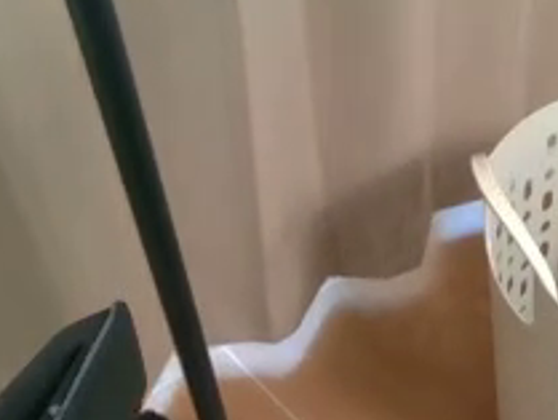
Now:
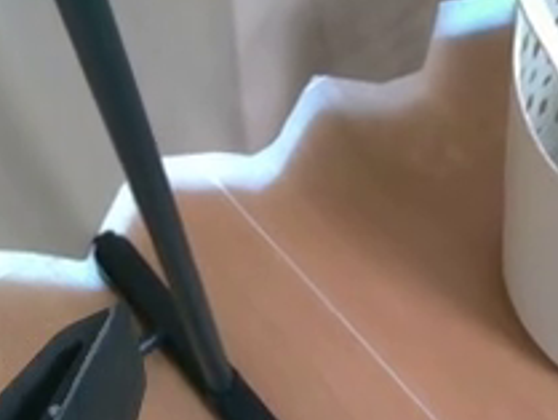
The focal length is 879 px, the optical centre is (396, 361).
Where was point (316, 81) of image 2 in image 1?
[330, 281]
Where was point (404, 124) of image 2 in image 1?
[408, 314]
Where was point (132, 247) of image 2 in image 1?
out of view
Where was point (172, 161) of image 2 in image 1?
[205, 352]
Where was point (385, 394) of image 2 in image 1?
out of view
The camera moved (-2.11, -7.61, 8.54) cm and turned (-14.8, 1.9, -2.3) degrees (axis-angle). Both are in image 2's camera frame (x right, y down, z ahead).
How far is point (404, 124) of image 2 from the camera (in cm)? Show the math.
Match in image 1: (408, 314)
Lens distortion: small
Corrected for the turn = (408, 314) rotated by (14.8, -1.9, 2.3) degrees = (385, 78)
Shift in y = 78 - 124 = -46 px
Pixels from centre = 78 - 361 = -283 px
Depth = (focal length * move down - pixels from centre * move ahead) / shift = (879 * (-7.61) - (-283) * 8.54) / (-46) = (-6689.19 - (-2416.82)) / (-46) = -4272.37 / (-46) = 92.9 cm
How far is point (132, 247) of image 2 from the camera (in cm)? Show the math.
Match in image 1: out of view, so can't triangulate
Depth by eye ≈ 81.6 cm
